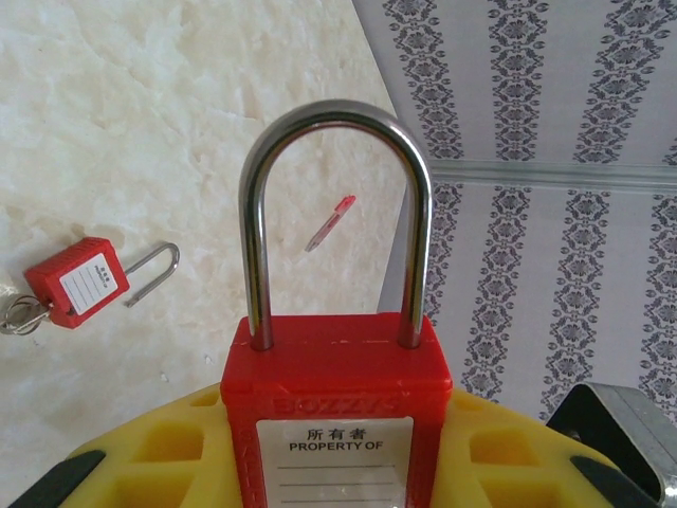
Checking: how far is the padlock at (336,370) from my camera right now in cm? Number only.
7.0
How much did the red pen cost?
Can't tell from the photo.
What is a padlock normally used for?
It is used to lock something shut so that it can't be opened without a key or code.
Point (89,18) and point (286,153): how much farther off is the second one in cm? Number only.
20.8
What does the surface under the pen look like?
Cream-coloured, with a marbled look.
